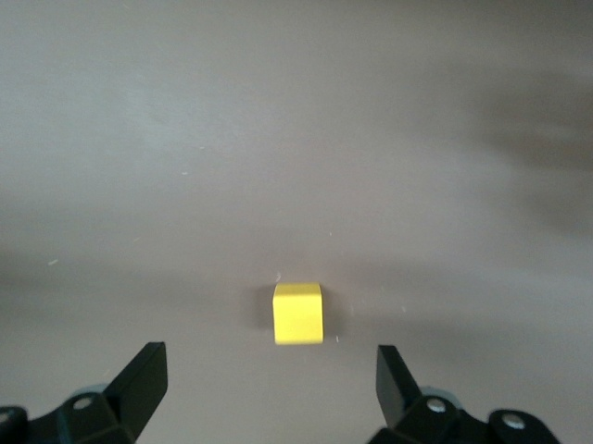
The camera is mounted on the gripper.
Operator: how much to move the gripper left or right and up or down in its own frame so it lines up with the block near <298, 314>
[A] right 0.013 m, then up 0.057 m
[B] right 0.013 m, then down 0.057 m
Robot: B
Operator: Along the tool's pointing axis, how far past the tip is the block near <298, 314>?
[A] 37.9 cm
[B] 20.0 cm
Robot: B
